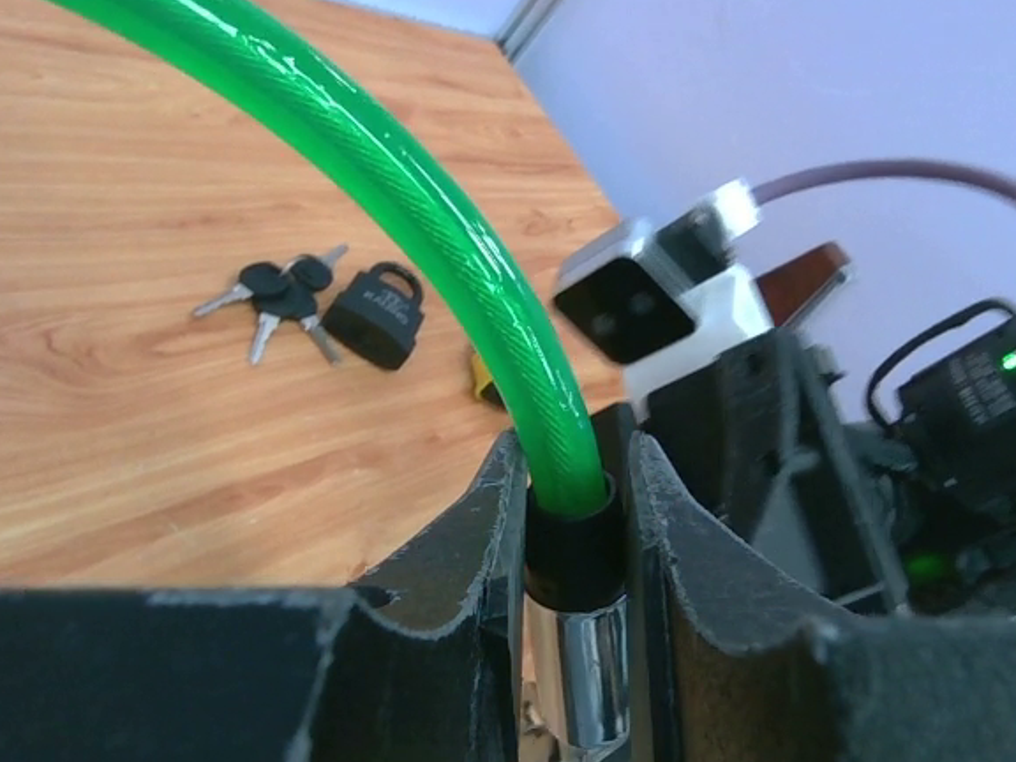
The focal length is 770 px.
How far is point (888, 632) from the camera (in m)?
0.04
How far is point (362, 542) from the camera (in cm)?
40.9
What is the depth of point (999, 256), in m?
0.71
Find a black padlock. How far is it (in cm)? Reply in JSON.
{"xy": [371, 318], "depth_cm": 47.0}
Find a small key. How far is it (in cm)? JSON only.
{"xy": [261, 279], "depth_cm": 45.0}
